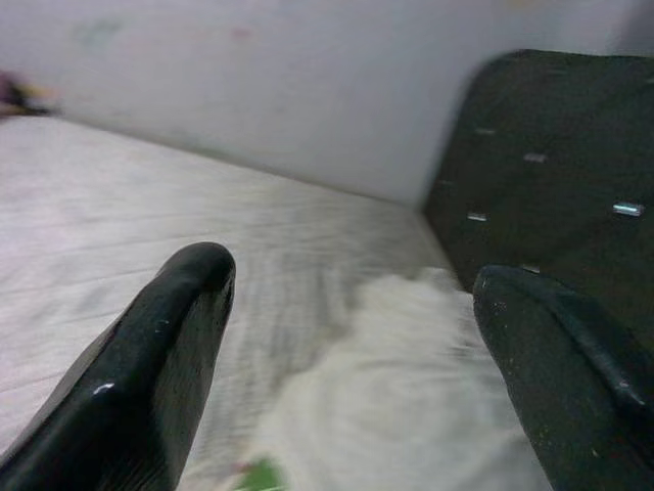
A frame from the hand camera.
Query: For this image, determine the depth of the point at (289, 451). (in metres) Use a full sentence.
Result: In camera coordinates, the point at (289, 451) has a depth of 0.384 metres.
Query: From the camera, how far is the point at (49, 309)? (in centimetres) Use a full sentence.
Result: Measured from the camera, the point at (49, 309) is 61.8 centimetres away.
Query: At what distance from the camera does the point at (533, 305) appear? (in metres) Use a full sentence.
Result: The point at (533, 305) sits 0.077 metres from the camera.
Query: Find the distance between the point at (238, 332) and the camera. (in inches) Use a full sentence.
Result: The estimated depth of the point at (238, 332) from the camera is 26.7 inches.
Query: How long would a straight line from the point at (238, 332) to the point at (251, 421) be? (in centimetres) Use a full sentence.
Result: Taking depth into account, the point at (238, 332) and the point at (251, 421) are 17.0 centimetres apart.
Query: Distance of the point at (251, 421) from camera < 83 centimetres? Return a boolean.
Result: true
